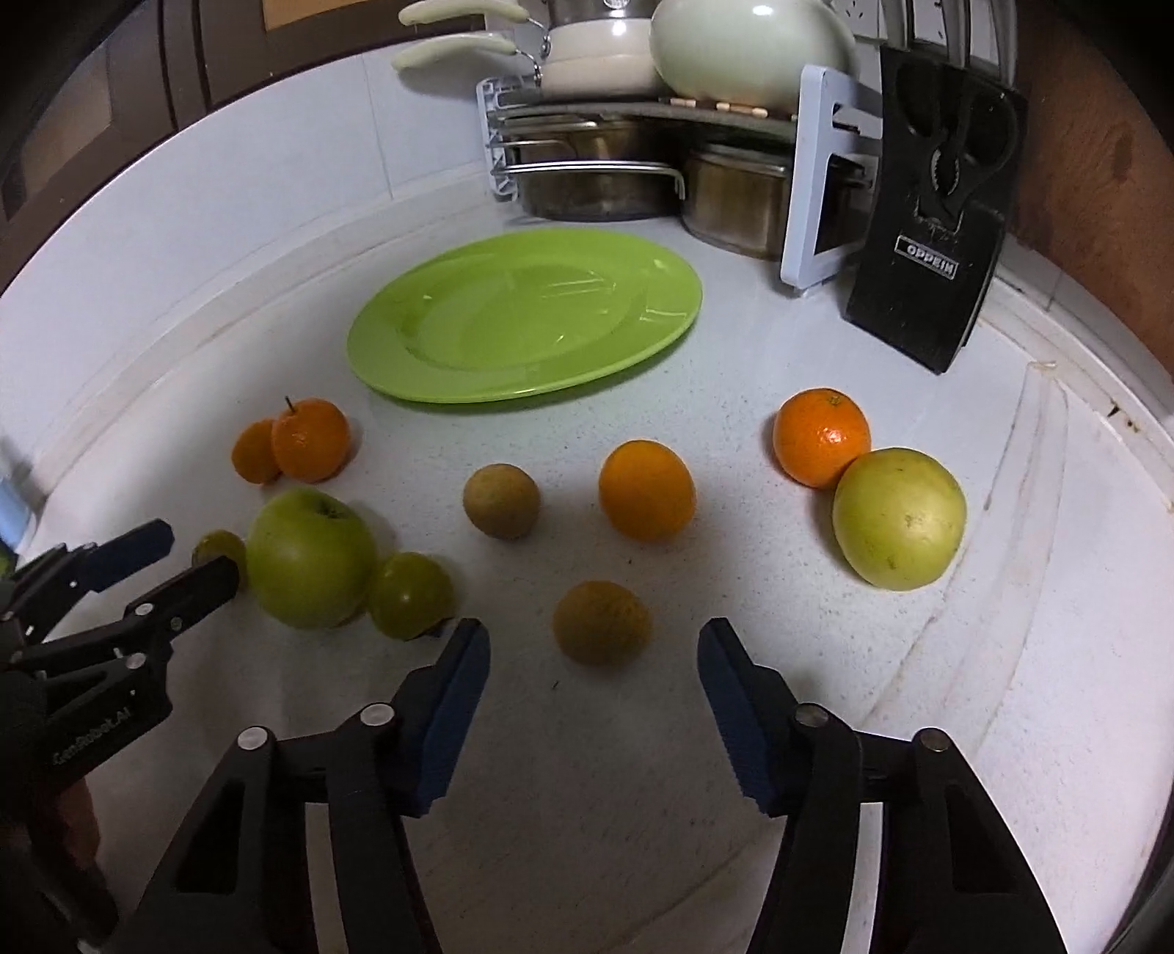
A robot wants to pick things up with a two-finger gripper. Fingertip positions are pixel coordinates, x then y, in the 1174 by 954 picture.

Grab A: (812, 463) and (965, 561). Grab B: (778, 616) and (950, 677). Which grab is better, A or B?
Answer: A

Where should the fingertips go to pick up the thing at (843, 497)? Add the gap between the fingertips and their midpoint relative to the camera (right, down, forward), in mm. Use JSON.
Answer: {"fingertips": [[802, 514], [955, 571]], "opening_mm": 66, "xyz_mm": [102, 14, 136]}

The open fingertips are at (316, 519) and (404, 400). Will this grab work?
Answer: No

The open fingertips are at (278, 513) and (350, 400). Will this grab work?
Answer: Yes

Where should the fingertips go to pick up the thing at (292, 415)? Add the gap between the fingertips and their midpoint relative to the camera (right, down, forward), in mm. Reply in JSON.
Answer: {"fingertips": [[270, 490], [368, 415]], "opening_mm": 62, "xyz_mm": [-133, -25, 188]}

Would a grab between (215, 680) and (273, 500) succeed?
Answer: No

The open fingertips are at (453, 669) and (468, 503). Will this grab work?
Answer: No

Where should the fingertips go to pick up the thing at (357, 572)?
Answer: [[343, 658], [377, 498]]

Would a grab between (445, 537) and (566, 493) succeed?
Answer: Yes

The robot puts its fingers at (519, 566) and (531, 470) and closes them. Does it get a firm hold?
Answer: Yes

